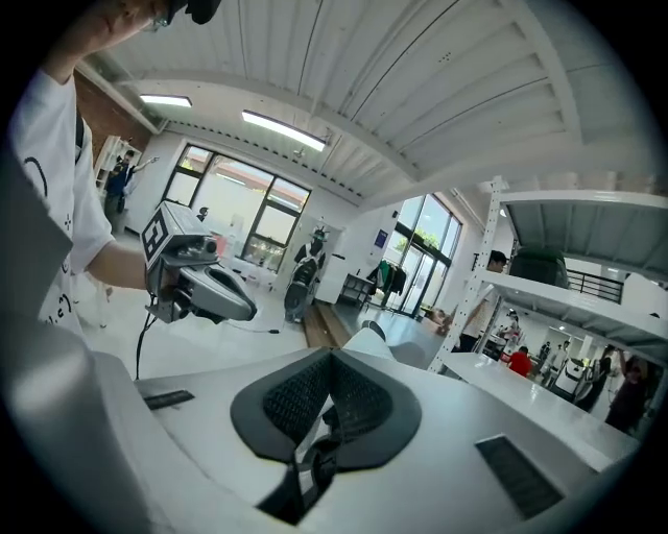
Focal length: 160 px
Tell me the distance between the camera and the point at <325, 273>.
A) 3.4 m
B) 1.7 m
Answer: A)
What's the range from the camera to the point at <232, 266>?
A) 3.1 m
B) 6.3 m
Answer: A)
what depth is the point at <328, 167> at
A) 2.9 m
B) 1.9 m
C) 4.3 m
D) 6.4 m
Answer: A)
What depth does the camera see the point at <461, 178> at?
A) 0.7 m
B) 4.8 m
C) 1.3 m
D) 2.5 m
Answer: C)
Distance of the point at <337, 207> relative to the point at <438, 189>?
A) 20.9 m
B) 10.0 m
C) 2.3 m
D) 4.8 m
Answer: C)
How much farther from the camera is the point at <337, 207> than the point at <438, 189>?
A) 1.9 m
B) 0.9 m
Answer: A)
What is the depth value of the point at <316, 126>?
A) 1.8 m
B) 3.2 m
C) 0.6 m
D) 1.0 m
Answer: A)
